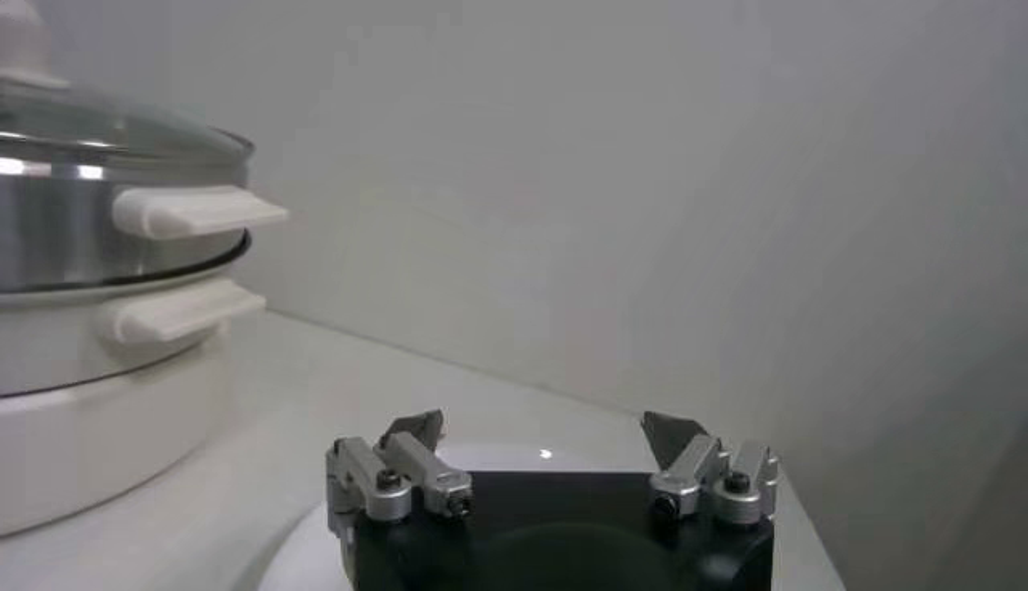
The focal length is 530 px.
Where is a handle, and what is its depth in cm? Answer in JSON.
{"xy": [158, 212], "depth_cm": 26.3}
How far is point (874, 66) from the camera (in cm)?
46.2
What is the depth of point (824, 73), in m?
0.471
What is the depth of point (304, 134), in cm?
60.0
